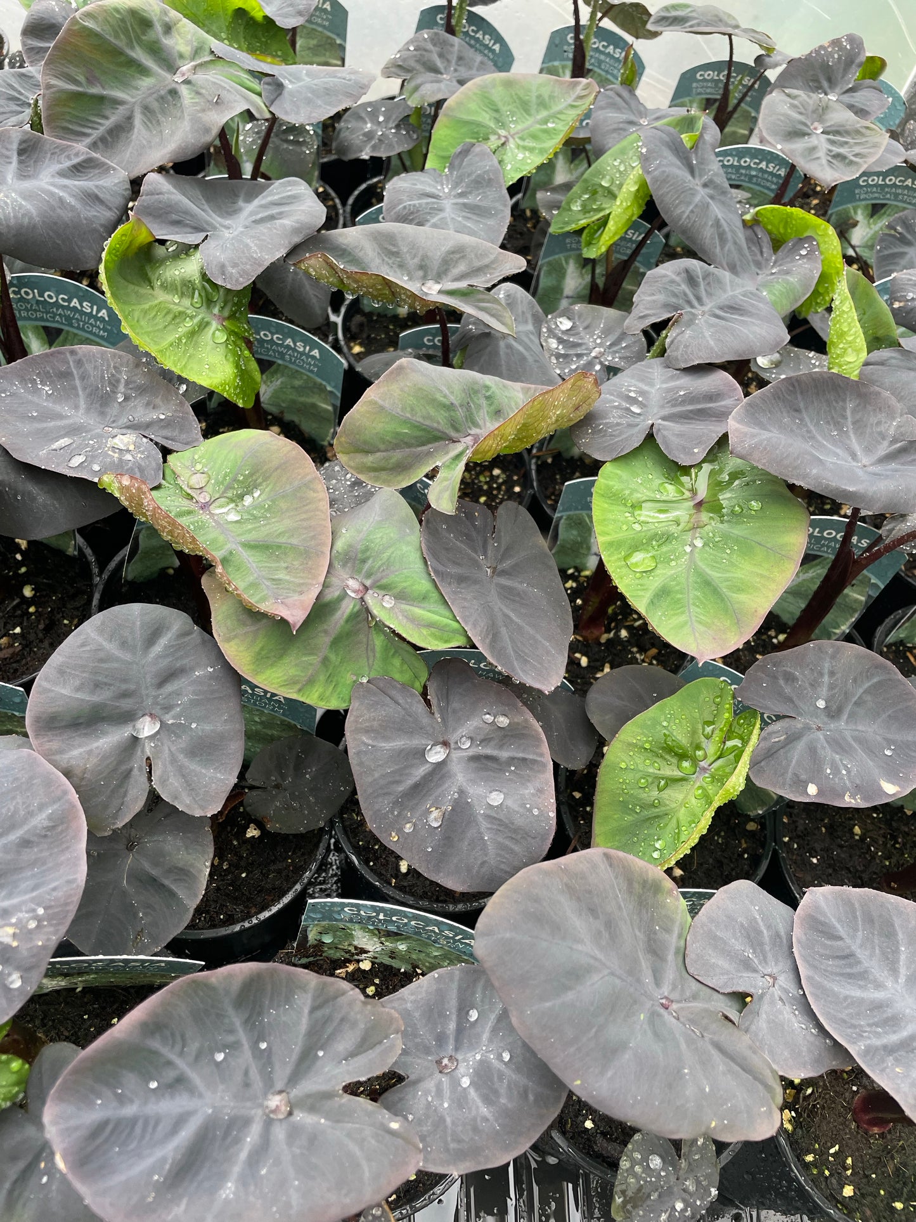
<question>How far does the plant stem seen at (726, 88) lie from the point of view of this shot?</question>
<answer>0.889 metres.</answer>
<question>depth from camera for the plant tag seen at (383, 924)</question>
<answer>0.560 metres.</answer>
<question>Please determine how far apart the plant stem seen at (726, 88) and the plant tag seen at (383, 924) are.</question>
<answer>0.662 metres.</answer>
